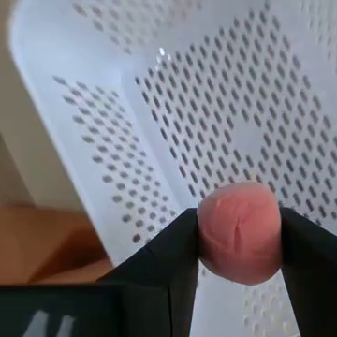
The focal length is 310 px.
What's the distance between the gripper's fingertips and the small pink fruit located at x=241, y=230 (mm)? A rough figure will do. Return JSON.
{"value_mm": 22}
